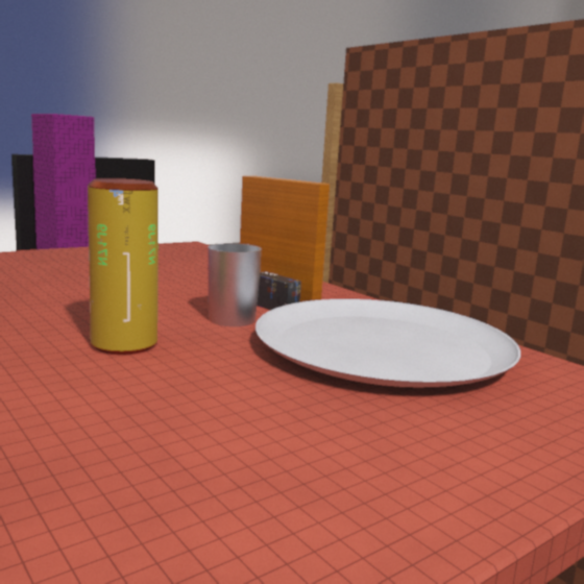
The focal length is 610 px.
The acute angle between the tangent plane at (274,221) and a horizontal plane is 90 deg.
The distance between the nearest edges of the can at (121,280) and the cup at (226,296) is 3 in.
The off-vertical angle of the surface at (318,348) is 90 deg.
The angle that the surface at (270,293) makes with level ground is 90 deg.
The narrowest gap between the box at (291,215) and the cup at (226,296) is 2 in.
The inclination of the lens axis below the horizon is 14 deg.
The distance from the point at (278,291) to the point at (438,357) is 7 in.
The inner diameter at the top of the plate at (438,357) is 9 in.
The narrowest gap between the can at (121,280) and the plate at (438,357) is 3 in.
